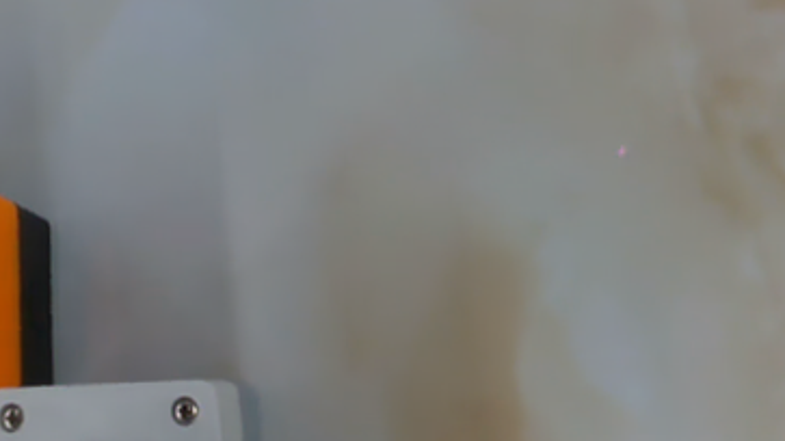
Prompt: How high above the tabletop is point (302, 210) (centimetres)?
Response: 0.0

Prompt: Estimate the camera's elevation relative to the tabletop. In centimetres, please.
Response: 35.4

